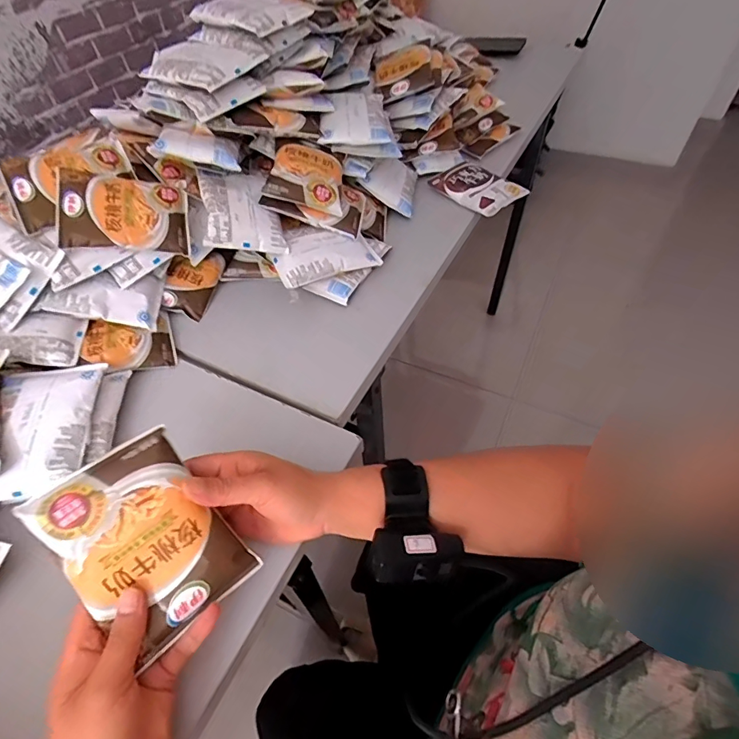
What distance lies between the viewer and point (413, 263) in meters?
0.596

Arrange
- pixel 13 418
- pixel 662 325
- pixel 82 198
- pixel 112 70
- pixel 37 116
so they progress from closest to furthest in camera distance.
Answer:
pixel 13 418
pixel 82 198
pixel 37 116
pixel 112 70
pixel 662 325

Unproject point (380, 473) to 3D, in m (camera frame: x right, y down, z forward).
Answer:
(0.009, 0.086, 0.369)

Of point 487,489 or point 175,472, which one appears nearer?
point 175,472

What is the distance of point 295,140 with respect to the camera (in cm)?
59.3

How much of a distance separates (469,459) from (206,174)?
46.2 centimetres

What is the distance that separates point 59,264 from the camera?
47.4 centimetres

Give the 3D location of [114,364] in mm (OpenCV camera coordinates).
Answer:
(-275, -5, 477)

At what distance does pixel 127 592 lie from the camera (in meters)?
0.290

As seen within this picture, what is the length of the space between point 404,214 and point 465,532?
1.582ft

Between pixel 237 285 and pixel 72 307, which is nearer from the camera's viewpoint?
pixel 72 307

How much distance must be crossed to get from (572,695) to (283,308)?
471mm

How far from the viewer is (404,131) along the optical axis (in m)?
0.706

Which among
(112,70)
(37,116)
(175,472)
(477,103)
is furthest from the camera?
(112,70)

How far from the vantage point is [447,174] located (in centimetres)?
71.2

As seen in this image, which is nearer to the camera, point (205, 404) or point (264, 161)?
point (205, 404)

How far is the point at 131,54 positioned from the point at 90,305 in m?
1.015

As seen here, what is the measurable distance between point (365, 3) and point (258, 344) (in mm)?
555

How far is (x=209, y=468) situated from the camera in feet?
1.139

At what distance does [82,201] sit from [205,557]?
1.351 feet

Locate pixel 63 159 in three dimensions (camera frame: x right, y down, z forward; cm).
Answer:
(-34.8, -23.8, 50.3)

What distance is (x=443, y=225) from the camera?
659 millimetres

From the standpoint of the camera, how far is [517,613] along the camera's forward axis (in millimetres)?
497
